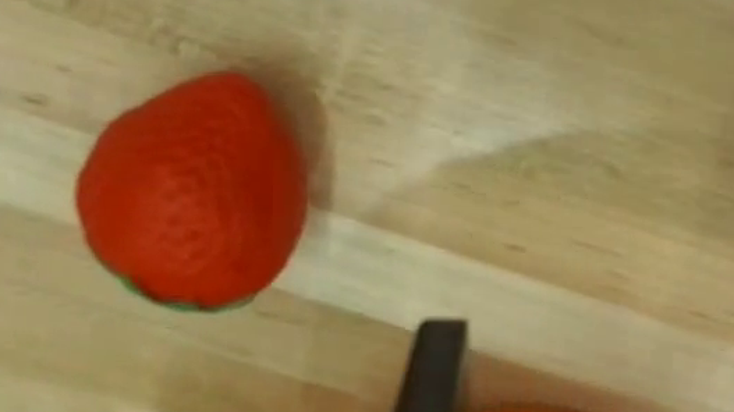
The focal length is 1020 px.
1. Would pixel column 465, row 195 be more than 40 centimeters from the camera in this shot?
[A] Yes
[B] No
B
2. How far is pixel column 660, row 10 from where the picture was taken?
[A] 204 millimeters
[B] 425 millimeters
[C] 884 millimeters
A
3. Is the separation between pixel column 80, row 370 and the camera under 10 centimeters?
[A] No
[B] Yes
A
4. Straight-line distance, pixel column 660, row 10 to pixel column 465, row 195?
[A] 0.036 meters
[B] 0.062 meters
B
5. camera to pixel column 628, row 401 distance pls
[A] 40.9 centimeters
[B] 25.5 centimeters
B
